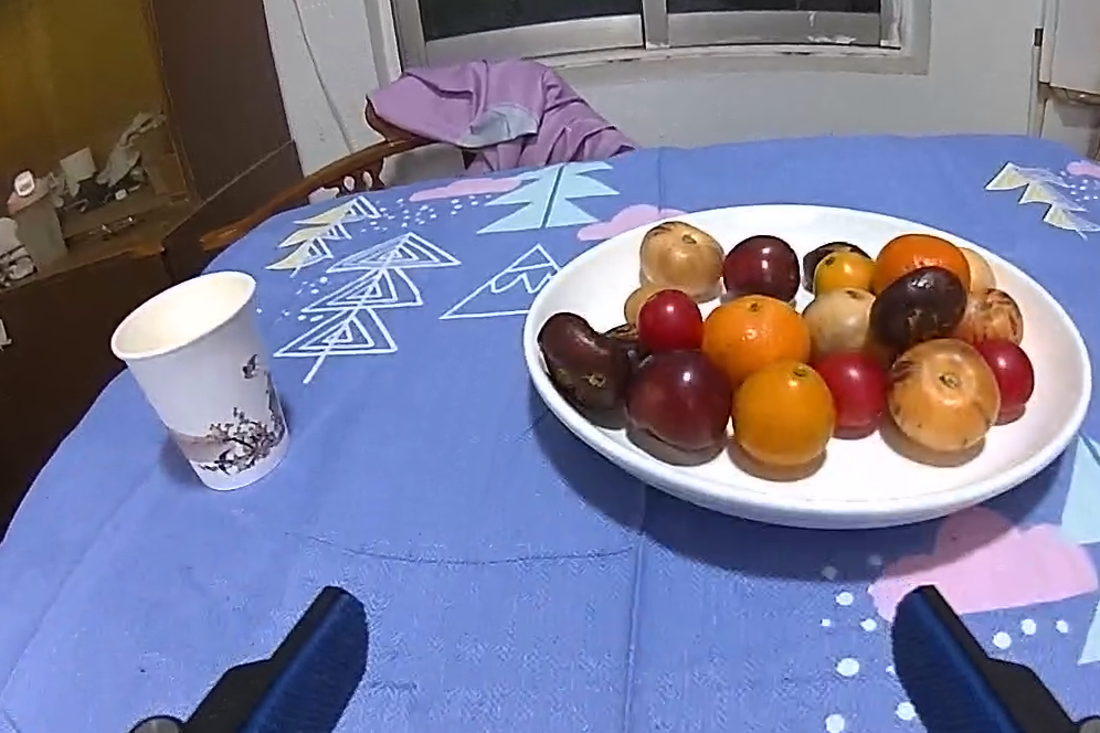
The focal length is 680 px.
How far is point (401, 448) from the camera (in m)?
0.294
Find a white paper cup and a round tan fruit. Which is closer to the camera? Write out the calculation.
White paper cup: at (193, 348), depth: about 23.2 cm
Round tan fruit: at (678, 258), depth: about 34.6 cm
Comparison: 23.2 < 34.6
Closer to the camera: white paper cup
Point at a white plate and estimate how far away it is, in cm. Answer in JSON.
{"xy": [868, 482], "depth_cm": 24.3}
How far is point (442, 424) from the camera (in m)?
0.306
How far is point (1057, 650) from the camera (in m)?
0.182
